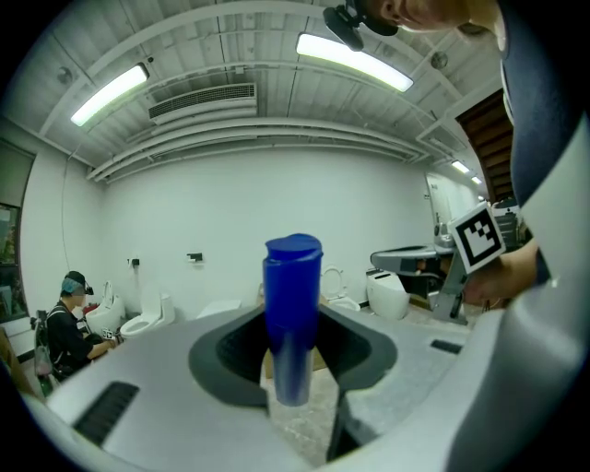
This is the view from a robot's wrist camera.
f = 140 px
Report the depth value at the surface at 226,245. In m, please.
1.625 m
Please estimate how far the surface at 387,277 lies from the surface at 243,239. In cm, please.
200.9 cm
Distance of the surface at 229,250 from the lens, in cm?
162.7 cm
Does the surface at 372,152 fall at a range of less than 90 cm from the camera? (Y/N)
N
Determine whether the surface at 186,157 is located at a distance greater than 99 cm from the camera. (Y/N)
Y
